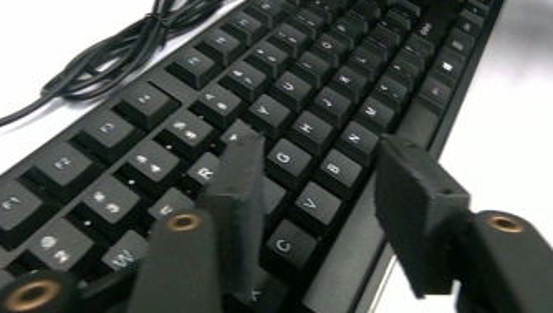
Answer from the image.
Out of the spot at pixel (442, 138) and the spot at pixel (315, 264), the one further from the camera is the spot at pixel (442, 138).
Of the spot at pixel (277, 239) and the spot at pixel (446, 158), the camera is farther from the spot at pixel (446, 158).
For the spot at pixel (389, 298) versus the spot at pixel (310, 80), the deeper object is the spot at pixel (310, 80).
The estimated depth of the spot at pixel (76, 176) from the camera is 12.2 centimeters.
